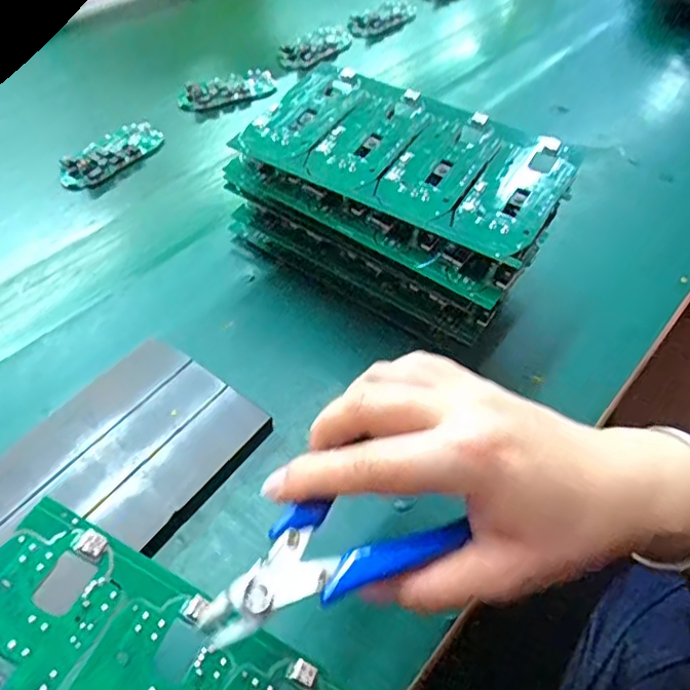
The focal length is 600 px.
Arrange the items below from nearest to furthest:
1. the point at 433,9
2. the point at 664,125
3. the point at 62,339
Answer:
1. the point at 62,339
2. the point at 664,125
3. the point at 433,9

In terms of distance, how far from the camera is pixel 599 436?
0.845ft

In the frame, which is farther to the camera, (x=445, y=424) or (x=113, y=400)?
(x=113, y=400)

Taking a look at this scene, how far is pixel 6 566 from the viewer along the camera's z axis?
21.2 centimetres

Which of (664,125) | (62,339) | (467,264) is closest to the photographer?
(467,264)

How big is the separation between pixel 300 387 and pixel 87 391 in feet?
0.416

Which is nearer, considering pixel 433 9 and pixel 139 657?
pixel 139 657

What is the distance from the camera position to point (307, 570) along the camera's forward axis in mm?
221

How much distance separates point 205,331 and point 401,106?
0.629 ft

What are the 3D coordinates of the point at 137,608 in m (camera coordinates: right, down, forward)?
(-0.078, 0.099, 0.225)

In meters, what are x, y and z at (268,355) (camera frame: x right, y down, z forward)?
(-0.050, 0.007, 0.394)

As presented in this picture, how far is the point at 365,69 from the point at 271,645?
60.2 centimetres

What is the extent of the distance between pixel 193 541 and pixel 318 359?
0.136m

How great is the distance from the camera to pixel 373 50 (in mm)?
663

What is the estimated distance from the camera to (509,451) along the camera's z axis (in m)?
0.214

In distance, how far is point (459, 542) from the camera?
22.6 cm

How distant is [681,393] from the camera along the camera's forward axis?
1070 millimetres

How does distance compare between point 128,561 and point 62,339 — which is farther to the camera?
point 62,339

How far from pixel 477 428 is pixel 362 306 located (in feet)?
0.636

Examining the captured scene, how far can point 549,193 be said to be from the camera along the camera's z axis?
34.0 cm

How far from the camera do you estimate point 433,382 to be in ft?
0.820

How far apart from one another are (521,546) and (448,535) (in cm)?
2.7

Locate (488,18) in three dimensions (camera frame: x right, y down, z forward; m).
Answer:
(0.290, -0.660, 1.216)
